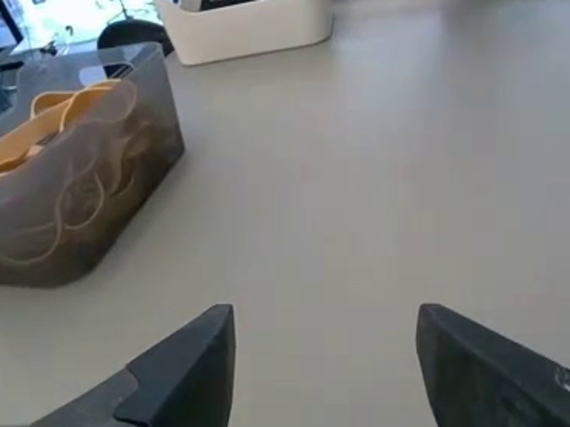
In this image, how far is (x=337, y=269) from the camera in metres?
0.264

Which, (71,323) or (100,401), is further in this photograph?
(71,323)

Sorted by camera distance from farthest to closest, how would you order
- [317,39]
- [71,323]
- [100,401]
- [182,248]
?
[317,39] > [182,248] > [71,323] > [100,401]

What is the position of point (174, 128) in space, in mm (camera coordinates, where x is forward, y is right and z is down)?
(402, -89, -68)

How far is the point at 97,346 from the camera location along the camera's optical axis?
0.257 metres

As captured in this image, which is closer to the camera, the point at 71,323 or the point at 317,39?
the point at 71,323

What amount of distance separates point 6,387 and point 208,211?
15.5 centimetres

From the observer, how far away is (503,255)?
0.245 metres

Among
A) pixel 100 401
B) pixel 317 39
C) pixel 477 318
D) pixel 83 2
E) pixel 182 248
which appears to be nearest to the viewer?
pixel 100 401

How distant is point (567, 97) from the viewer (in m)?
0.346

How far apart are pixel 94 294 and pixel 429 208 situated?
203 mm

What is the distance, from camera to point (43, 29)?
3854mm

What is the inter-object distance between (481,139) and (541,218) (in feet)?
0.286

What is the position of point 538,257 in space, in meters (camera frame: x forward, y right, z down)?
(0.240, 0.123, 0.021)

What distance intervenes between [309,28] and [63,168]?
1.100 ft

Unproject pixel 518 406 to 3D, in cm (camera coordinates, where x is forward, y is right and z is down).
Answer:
(6.7, 3.2, 2.7)

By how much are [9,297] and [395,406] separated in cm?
24.6

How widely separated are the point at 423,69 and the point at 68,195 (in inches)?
11.88

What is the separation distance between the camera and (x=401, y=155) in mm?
334

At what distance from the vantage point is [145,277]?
294mm

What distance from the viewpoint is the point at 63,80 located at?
0.426 m

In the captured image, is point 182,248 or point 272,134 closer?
point 182,248

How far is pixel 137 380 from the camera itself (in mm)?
70
